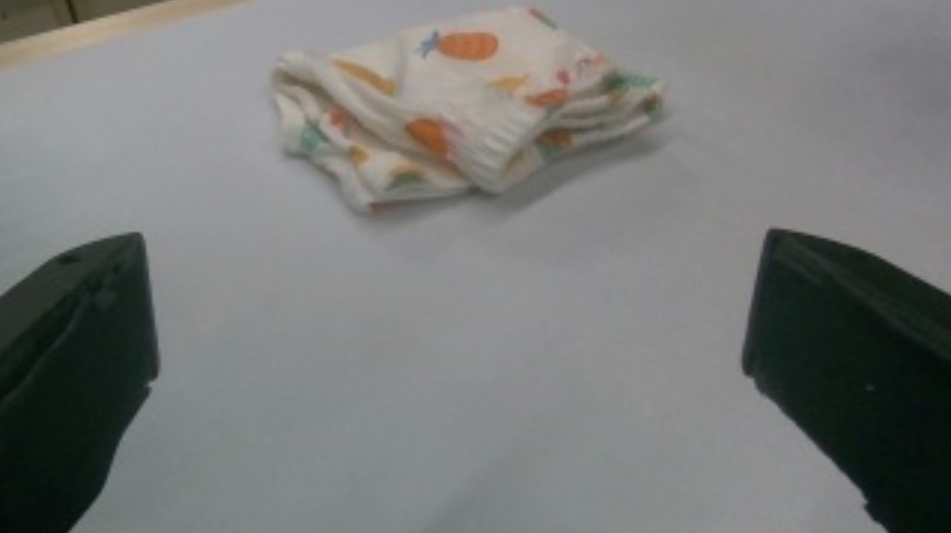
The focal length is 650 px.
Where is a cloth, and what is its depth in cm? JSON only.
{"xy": [430, 114], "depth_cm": 24.9}
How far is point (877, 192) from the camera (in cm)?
25.0
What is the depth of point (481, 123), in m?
0.24
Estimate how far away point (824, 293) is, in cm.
7.7
